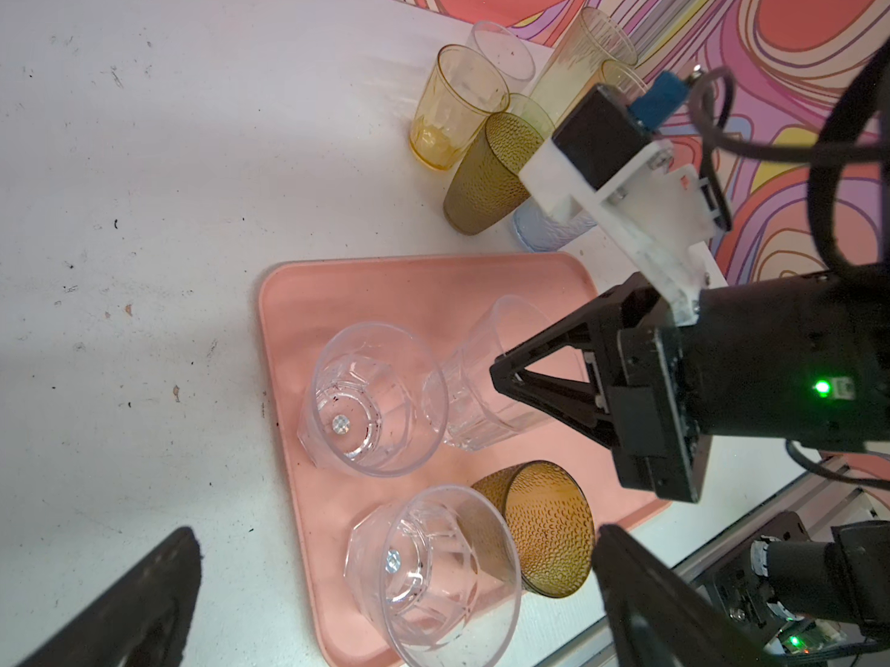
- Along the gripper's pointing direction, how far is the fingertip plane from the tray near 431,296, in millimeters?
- Around 290 mm.
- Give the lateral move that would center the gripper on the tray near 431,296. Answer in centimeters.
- Right: 3.4 cm.
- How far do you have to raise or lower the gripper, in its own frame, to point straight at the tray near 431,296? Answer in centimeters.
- Down: 6.5 cm.
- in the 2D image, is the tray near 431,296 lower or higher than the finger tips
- Higher.
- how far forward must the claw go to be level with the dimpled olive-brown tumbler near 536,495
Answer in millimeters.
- Around 122 mm.
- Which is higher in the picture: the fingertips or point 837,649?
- The fingertips.
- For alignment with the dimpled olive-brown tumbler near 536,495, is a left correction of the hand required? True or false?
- False.
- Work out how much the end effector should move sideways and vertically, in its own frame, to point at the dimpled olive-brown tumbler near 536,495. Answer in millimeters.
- Right: 90 mm, down: 122 mm.
